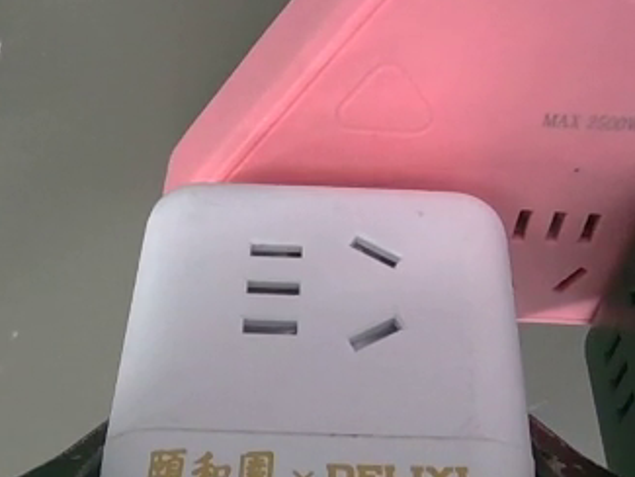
Shove the white plug toward the pink triangular power strip: does it go left or right in this picture?
=> Right.
Listing them right to left as the camera sees them, which should I name first, the white plug or the pink triangular power strip?
=> The pink triangular power strip.
Cropping in from just one edge, from which edge, bottom or top, would the pink triangular power strip survive longer than the white plug?
=> Bottom.
